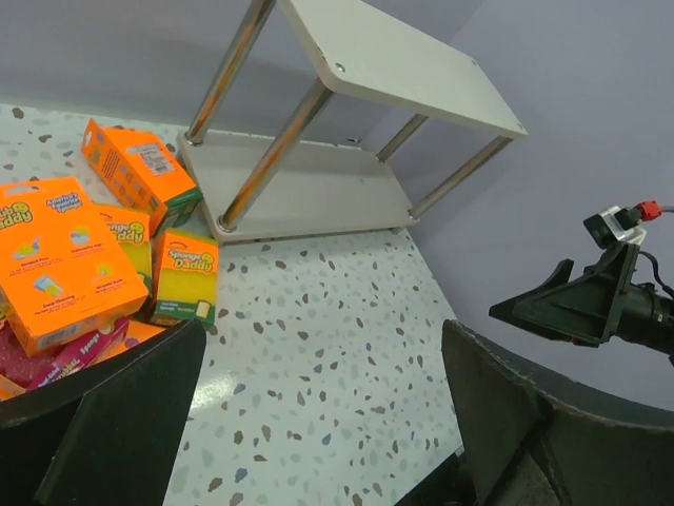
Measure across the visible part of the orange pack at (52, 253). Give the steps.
Real size ~ 15.5 cm
Opposite edges: (18, 183), (89, 330)
Size in pixels = sqrt((89 - 18)**2 + (330 - 183)**2) = 163 px
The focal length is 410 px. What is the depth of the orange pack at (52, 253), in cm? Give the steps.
Depth = focal length * real size / size in pixels = 410 * 15.5 / 163 = 39.0 cm
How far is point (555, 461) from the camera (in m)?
0.071
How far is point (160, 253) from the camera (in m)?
0.507
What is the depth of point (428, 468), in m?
0.658
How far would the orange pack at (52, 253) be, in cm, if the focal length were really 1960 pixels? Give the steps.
Depth = focal length * real size / size in pixels = 1960 * 15.5 / 163 = 186.4 cm
